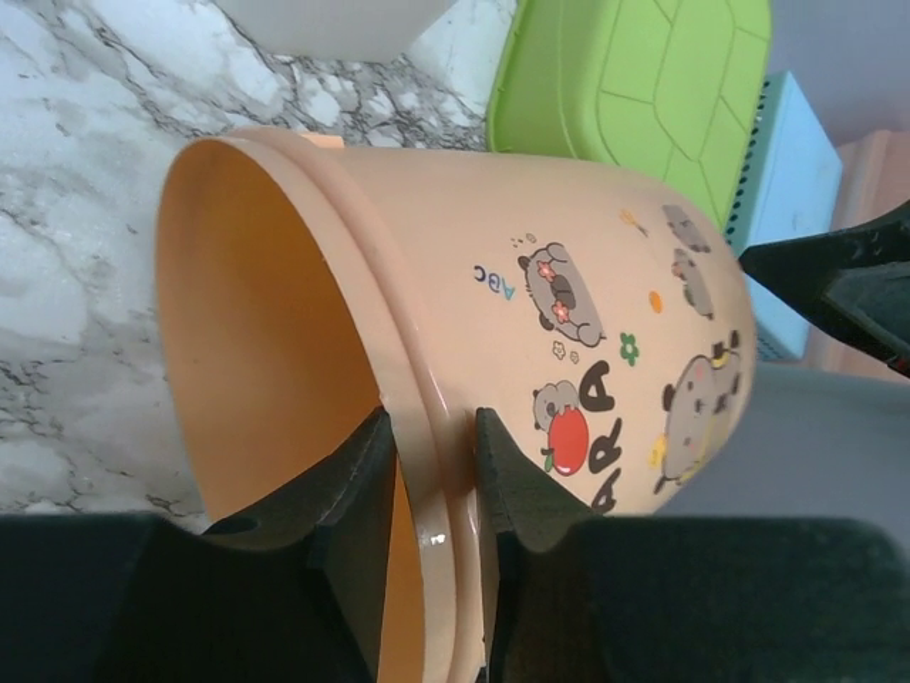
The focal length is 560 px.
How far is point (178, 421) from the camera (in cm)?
31.3
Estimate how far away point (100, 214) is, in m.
0.284
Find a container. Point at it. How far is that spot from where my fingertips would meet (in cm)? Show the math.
Where the fingertips would meet: pixel (434, 419), depth ≈ 14.9 cm
Container: pixel (339, 281), depth ≈ 13.9 cm
Forward = object depth - fingertip depth = 13.9 - 14.9 = -1.0 cm
Right of the fingertips ≈ -2.3 cm
Down from the fingertips ≈ -3.6 cm
Distance = √(forward² + right² + down²) = √((-1.0)² + (-2.3)² + (-3.6)²) = 4.4 cm
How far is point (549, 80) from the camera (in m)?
0.412
